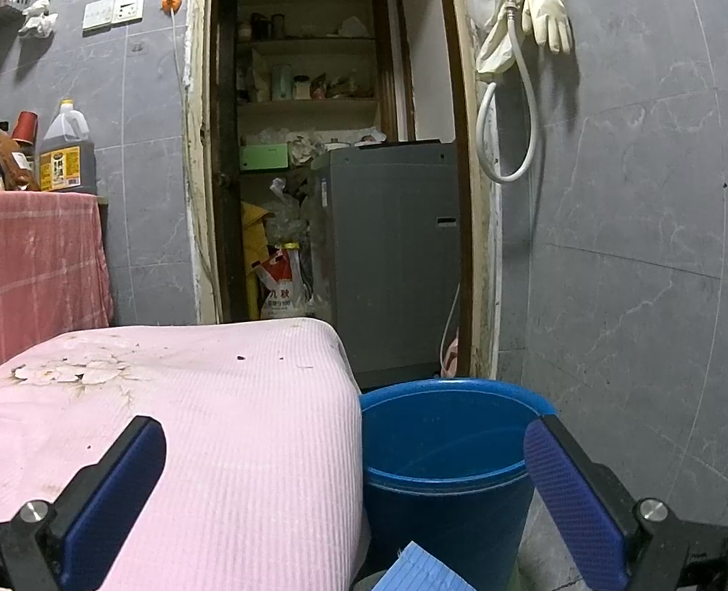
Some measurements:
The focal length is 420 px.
<question>The spot at 639,258 or the spot at 197,63: which one is nearer the camera?</question>
<answer>spot at 639,258</answer>
<question>From the camera, how far is the spot at 232,73, in cm? Leave out the unit.</question>
<answer>161.4</answer>
<question>Depth estimate for the spot at 669,95, please. I need it in cm. Leave out the unit.</question>
<answer>51.1</answer>
<question>Find the distance between the spot at 55,415 and the spot at 639,258. I need it in cm. Leave out the unit.</question>
<answer>89.4</answer>
